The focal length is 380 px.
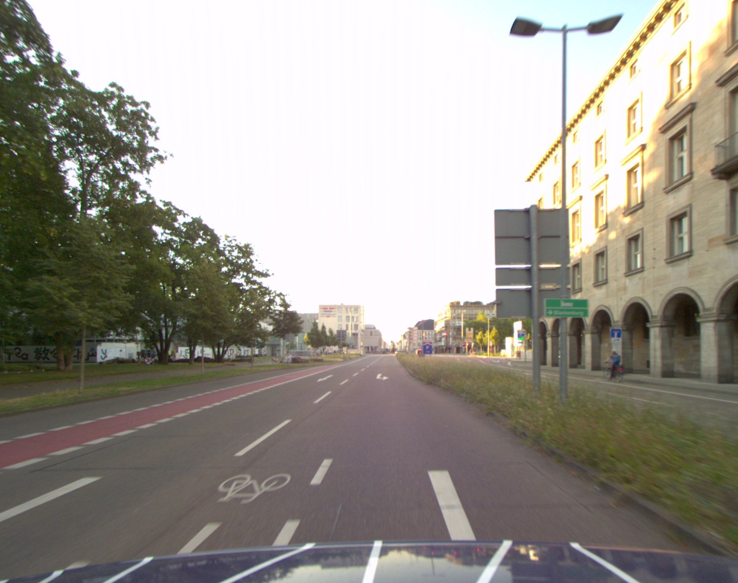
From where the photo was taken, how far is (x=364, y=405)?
37.0ft

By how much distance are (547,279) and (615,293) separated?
19.2 meters

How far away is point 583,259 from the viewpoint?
3017cm

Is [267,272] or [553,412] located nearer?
[553,412]

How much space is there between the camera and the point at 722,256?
56.6ft

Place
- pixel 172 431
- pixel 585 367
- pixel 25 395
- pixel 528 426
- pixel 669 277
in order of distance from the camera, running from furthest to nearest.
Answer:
pixel 585 367
pixel 669 277
pixel 25 395
pixel 172 431
pixel 528 426

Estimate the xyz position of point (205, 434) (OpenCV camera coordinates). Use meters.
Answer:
(-3.46, 3.05, 7.82)

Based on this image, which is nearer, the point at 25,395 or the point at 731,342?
the point at 25,395

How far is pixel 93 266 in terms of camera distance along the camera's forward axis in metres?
15.1

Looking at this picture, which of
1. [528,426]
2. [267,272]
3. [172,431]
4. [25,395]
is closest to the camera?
[528,426]

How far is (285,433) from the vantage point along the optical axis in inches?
303

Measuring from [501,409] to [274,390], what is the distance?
36.2 feet

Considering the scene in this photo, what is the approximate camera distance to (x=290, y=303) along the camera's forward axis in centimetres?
4357

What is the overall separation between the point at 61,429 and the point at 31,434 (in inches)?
22.4

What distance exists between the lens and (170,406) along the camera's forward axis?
12.4 m

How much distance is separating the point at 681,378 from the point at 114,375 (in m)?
32.6

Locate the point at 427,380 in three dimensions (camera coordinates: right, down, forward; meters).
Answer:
(2.54, 3.85, 15.98)

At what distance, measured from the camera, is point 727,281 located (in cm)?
1689

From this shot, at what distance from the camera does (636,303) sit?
76.5ft

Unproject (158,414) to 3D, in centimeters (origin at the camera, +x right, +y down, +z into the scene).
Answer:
(-609, 358, 1080)

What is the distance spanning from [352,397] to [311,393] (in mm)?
2308

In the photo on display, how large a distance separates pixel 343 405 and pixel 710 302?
1816 centimetres

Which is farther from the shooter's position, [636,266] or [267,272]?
[267,272]
